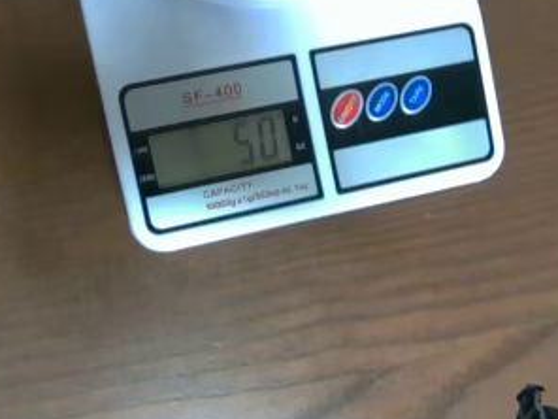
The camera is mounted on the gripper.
Determine whether the display is narrower than 5 cm. Answer yes or no.
yes

Tell me the distance between the camera and the display. Use cm. Number only.
22.6

How long is the display physically? Use cm. Number only.
5.1

